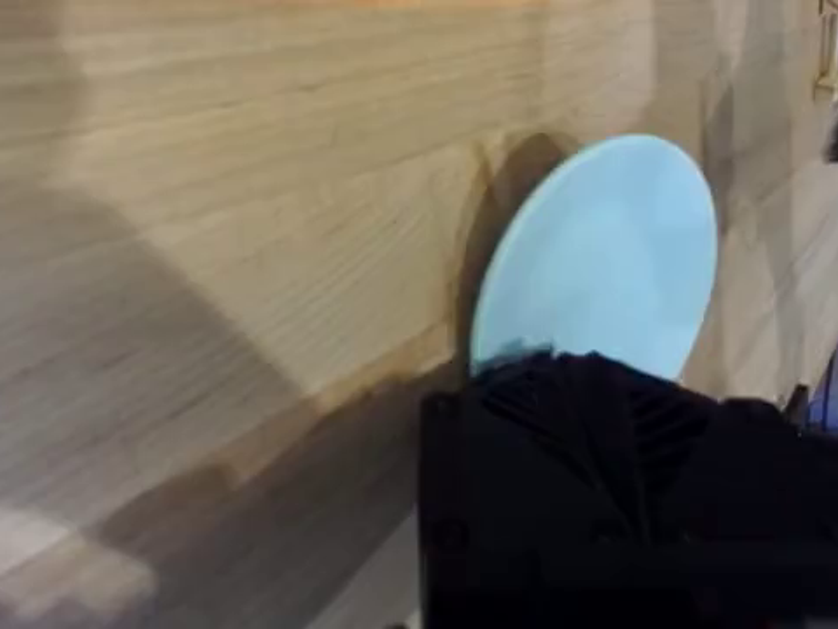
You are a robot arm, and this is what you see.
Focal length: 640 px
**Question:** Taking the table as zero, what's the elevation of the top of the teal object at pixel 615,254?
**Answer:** 4.5 centimetres

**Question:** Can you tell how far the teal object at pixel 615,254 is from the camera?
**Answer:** 18.8 centimetres

